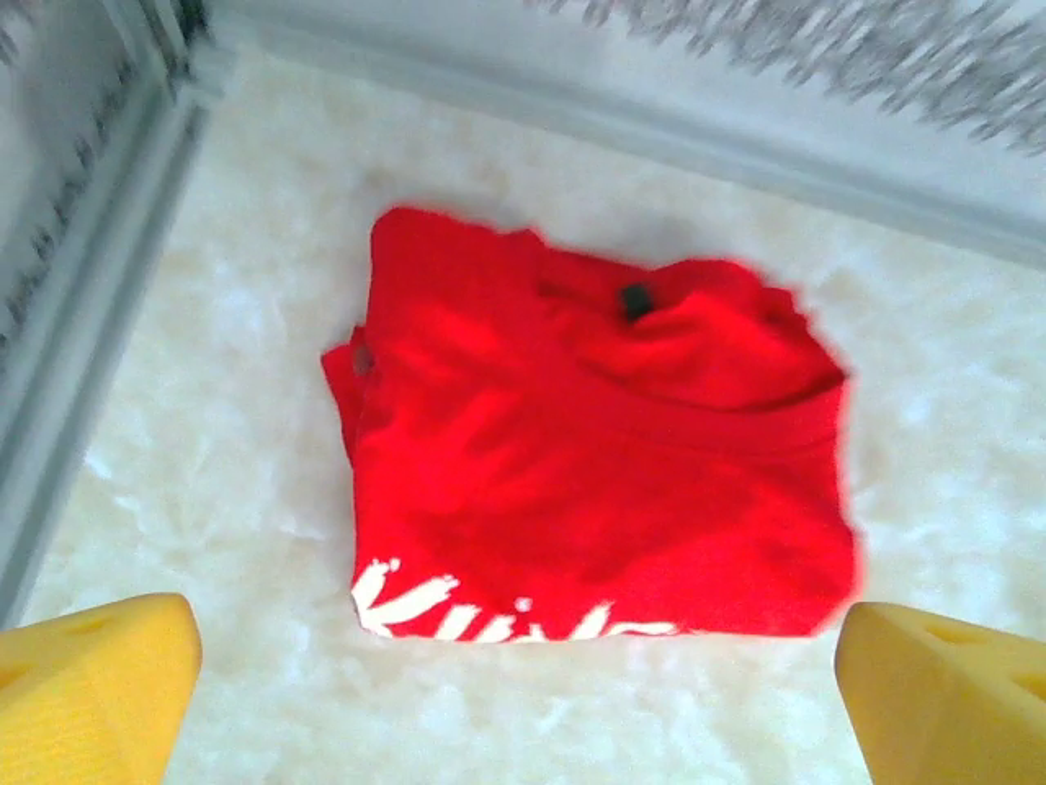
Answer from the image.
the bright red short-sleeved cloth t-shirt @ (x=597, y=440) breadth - 23 cm
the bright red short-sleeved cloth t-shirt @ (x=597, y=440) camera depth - 27 cm
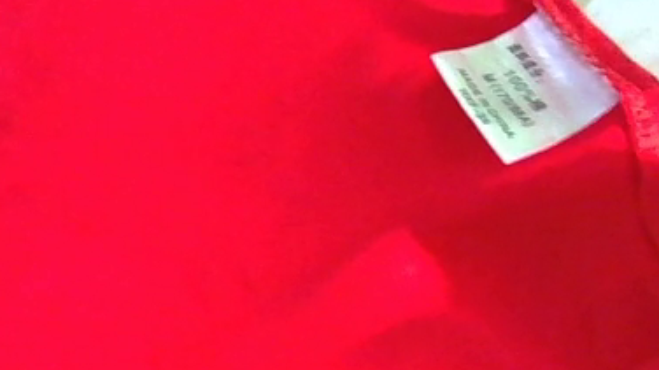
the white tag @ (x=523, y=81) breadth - 3 cm
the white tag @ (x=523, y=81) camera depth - 16 cm
